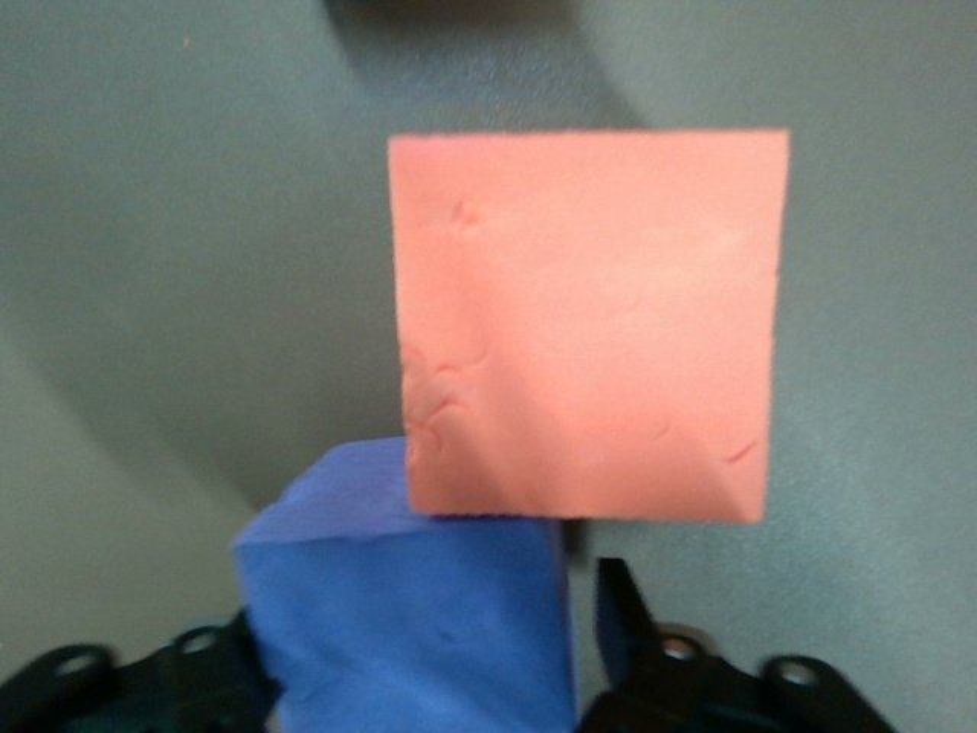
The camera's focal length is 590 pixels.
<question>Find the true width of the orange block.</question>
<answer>Something like 5.8 cm.</answer>
